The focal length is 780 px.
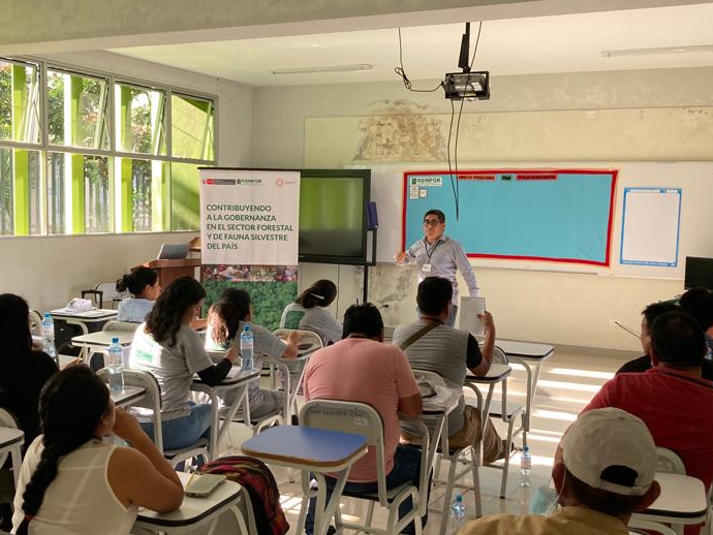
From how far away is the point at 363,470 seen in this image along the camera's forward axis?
315 cm

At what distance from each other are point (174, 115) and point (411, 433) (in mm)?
7192

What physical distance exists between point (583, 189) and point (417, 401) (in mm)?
6207

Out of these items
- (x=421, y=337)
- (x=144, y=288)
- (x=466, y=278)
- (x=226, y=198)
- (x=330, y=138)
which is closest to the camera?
(x=421, y=337)

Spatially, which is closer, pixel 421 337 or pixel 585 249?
pixel 421 337

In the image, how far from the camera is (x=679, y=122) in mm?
8345

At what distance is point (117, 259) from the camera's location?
29.0ft

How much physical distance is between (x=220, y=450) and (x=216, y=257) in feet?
12.2

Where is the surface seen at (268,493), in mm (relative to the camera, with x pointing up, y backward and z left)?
(-681, -2344, 266)

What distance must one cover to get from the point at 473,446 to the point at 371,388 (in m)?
1.02

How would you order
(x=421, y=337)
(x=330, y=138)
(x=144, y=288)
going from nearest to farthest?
(x=421, y=337)
(x=144, y=288)
(x=330, y=138)

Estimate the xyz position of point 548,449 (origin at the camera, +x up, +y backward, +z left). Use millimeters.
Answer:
(-1233, -5251, -1294)

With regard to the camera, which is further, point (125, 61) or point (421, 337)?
point (125, 61)

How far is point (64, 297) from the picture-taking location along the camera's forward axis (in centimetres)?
817

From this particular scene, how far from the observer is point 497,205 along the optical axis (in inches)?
364

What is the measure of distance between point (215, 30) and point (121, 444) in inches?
132

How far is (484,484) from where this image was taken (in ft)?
14.8

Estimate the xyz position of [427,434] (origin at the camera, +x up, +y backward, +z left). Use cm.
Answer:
(-71, -331, -30)

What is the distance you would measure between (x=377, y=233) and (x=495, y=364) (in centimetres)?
545

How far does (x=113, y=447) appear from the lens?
6.37 ft

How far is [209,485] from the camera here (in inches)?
83.9

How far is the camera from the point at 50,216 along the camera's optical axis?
319 inches

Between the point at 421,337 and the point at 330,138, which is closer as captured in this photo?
the point at 421,337
